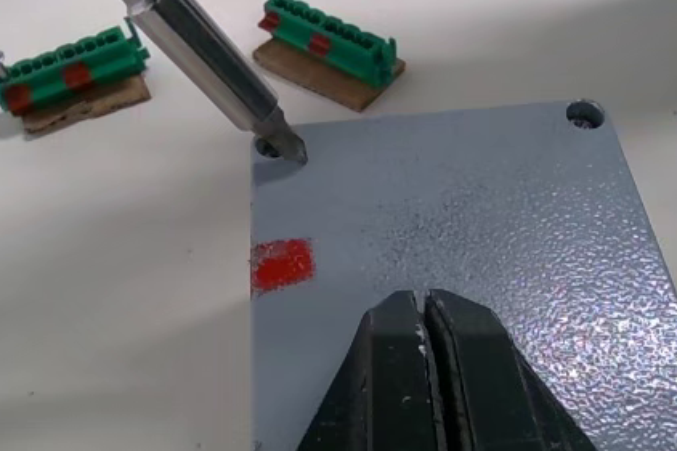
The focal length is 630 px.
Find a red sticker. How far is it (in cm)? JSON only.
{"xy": [283, 265], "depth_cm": 10.6}
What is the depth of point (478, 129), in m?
0.122
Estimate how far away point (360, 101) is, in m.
0.189
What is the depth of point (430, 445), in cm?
6.3
